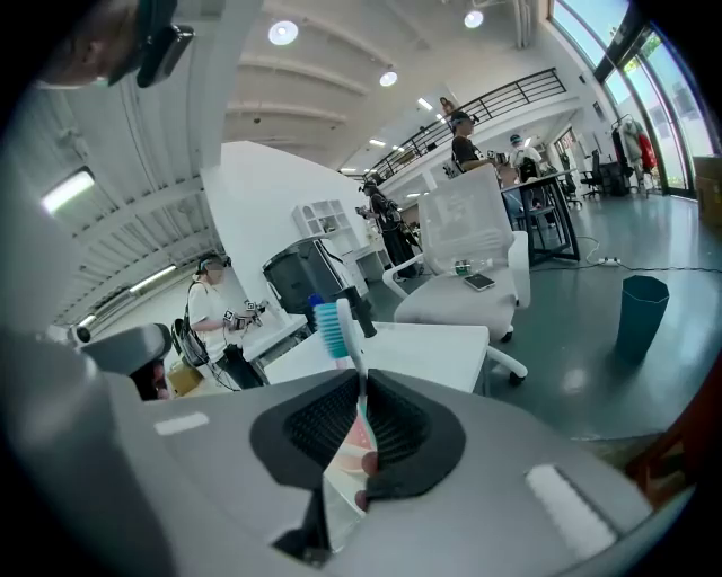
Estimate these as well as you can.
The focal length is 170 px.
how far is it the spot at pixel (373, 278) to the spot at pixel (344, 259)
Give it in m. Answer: 0.9
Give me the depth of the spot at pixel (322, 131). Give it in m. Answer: 4.9
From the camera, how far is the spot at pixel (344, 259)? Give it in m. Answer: 2.8
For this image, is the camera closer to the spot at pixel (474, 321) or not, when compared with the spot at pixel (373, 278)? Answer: yes
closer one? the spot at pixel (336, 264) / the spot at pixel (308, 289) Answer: spot at pixel (308, 289)
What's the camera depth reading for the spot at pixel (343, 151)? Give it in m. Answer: 5.5
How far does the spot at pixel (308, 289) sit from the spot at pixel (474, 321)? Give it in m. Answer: 1.3
